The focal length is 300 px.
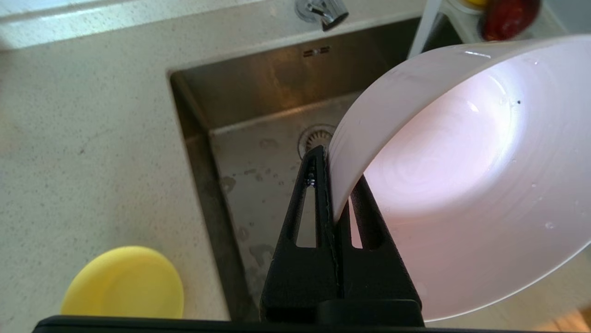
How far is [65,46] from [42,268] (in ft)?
1.012

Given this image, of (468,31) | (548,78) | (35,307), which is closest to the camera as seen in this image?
(548,78)

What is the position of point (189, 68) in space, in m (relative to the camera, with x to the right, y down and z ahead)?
(-0.160, -0.151, 0.446)

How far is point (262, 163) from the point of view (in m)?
0.605

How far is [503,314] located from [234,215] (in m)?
0.436

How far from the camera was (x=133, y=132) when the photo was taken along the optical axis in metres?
0.404

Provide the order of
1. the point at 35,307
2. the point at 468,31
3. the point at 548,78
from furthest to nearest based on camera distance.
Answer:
the point at 468,31, the point at 35,307, the point at 548,78

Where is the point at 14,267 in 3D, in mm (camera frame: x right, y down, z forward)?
(-327, 112, 346)

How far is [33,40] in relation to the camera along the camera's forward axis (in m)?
0.427

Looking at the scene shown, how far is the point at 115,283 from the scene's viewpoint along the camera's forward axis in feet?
1.114

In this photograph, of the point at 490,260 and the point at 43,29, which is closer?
the point at 490,260

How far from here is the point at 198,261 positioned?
0.368 metres

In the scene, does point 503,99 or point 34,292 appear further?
point 34,292

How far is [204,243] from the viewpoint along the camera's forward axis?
374 millimetres

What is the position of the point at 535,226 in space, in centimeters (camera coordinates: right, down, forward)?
(12.4, 2.9, 15.5)

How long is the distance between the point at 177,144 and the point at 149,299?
194 mm

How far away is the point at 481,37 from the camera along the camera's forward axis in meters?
0.460

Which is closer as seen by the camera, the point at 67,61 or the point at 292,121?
the point at 67,61

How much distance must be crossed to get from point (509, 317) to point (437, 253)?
1.082ft

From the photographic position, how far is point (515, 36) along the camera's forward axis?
1.467 ft

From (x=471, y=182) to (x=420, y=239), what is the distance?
1.66 inches

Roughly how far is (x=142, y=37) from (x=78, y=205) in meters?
0.258

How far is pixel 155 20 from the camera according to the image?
459 millimetres
